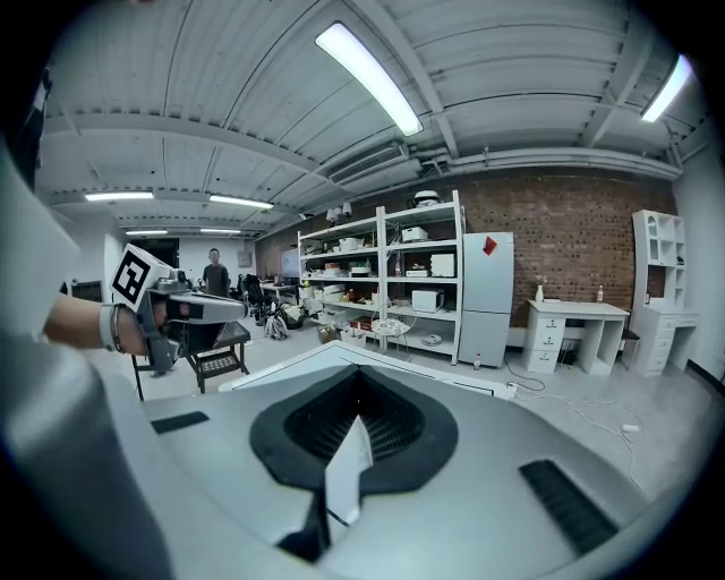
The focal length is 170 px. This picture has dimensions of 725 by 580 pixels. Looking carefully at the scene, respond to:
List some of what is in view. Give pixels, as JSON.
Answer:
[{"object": "person", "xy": [213, 274]}]

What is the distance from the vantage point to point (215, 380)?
147.2 cm

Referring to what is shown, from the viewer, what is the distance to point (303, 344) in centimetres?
257.8

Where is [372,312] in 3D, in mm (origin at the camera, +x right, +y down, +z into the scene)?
(179, 495, 3052)

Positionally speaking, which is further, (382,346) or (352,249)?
(352,249)

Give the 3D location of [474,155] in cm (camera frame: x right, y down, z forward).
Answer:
(137.0, -158.0, 157.4)

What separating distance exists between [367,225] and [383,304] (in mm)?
1231

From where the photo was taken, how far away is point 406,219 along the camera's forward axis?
225.4cm

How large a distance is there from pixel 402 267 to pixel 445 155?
1736mm

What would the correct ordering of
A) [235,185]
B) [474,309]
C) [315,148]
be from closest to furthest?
1. [474,309]
2. [315,148]
3. [235,185]

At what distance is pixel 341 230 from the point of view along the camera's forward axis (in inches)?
111.61

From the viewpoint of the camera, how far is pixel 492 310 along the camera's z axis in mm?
1559

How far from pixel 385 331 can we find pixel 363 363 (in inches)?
48.99

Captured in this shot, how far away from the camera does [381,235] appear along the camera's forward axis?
88.47 inches

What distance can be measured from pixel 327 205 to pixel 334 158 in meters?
1.71

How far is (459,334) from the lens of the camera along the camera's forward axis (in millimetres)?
1780

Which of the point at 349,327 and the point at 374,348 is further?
the point at 349,327

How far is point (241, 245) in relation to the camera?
542.3 cm
